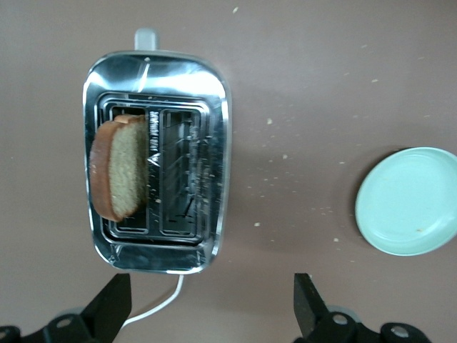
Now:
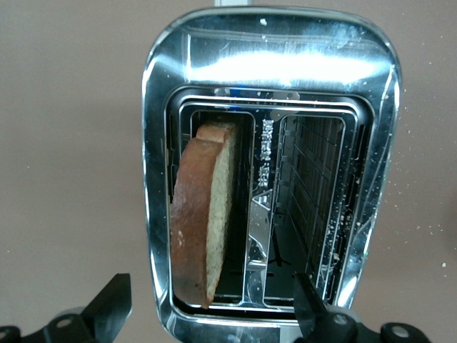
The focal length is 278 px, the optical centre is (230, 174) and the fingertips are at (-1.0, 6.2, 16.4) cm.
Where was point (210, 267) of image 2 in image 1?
[116, 194]
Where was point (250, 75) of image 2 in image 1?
[142, 87]
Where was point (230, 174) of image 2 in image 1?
[139, 147]
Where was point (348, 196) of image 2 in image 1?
[204, 158]
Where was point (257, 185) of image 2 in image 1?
[150, 150]
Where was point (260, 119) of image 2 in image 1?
[149, 111]
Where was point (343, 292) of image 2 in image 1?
[210, 223]
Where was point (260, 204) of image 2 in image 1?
[153, 162]
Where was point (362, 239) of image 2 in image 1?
[217, 187]
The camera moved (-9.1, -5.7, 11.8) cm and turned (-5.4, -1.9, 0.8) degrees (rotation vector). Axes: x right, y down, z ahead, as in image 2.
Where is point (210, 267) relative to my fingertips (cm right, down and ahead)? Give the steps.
Match in image 1: (116, 194)
Lens distortion: small
With the camera's turn undone = (116, 194) rotated by (5.4, 1.9, -0.8) degrees = (127, 169)
Disparity in y = 169 - 267 = -98 px
Pixels from centre = 169 - 174 = -5 px
Depth = (focal length × move down - pixels from centre × move ahead) / disparity = (278 × (-5.7) - (-5) × 11.8) / (-98) = (-1584.6 - (-59)) / (-98) = -1525.6 / (-98) = 15.6 cm
Right of the camera = (x - centre x) × depth / focal length = (210 - 230) × 15.6 / 278 = -1.1 cm
Down from the camera = (y - centre y) × depth / focal length = (267 - 174) × 15.6 / 278 = 5.2 cm
Offset = (right, down, depth) - fingertips = (-1.1, 5.2, 15.6) - (-1.0, 6.2, 16.4) = (-0.1, -1.0, -0.8) cm
Would the fingertips close on that exact spot? maybe
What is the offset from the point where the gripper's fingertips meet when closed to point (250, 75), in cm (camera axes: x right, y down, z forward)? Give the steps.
Match in image 1: (142, 87)
Lens distortion: small
With the camera's turn undone = (142, 87) rotated by (5.4, 1.9, -0.8) degrees = (148, 60)
Disparity in x = 148 - 250 = -102 px
Pixels from centre = 148 - 230 = -82 px
Depth = (focal length × move right - pixels from centre × move ahead) / disparity = (278 × (-9.1) - (-82) × 11.8) / (-102) = (-2529.8 - (-967.6)) / (-102) = -1562.2 / (-102) = 15.3 cm
Right of the camera = (x - centre x) × depth / focal length = (250 - 230) × 15.3 / 278 = 1.1 cm
Down from the camera = (y - centre y) × depth / focal length = (75 - 174) × 15.3 / 278 = -5.4 cm
Offset = (right, down, depth) - fingertips = (1.1, -5.4, 15.3) - (-1.0, 6.2, 16.4) = (2.1, -11.6, -1.1) cm
Would the fingertips close on that exact spot? no
